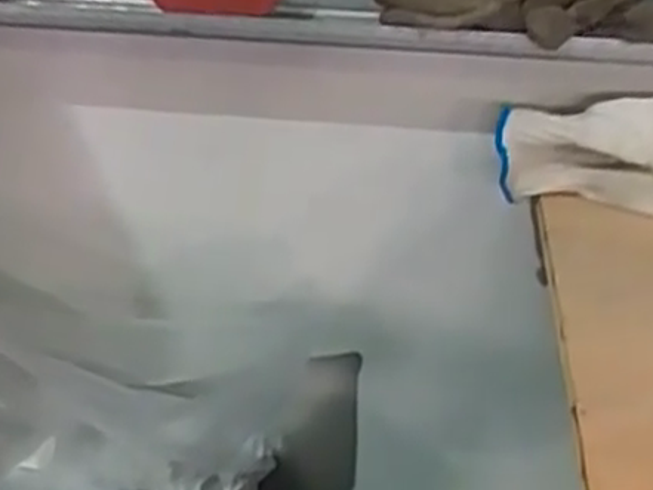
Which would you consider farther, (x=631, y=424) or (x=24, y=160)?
(x=24, y=160)

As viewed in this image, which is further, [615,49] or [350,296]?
[350,296]

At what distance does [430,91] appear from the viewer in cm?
72.3

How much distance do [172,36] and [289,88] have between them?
0.310ft

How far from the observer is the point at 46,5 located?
2.242 ft

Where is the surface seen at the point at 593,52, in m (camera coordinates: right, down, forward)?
(0.172, -0.125, 0.684)

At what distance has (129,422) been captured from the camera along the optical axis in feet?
2.460

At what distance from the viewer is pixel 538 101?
0.724 m

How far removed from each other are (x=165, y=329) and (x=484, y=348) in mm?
257

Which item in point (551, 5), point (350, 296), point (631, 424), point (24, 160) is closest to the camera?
point (631, 424)

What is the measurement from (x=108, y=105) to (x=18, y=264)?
0.609 feet

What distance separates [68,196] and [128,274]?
88 millimetres

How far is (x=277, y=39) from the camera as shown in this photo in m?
0.681

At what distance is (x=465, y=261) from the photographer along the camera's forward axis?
82.1 centimetres

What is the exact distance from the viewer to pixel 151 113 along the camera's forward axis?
2.469 feet

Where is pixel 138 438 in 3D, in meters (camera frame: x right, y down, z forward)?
(-0.140, 0.144, 0.764)

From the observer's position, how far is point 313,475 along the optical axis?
0.965 metres

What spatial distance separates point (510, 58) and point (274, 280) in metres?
0.268

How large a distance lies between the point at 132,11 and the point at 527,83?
26.8 cm

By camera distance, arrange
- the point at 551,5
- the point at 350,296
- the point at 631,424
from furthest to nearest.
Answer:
the point at 350,296
the point at 551,5
the point at 631,424

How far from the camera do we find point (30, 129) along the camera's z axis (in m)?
0.747

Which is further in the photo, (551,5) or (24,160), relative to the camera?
(24,160)

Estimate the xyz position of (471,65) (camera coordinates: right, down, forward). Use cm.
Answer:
(9.6, -12.0, 69.7)
